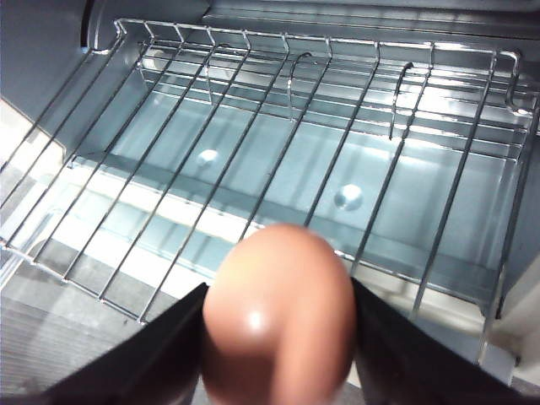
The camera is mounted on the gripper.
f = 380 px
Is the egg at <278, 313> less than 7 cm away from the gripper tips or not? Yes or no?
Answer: Yes.
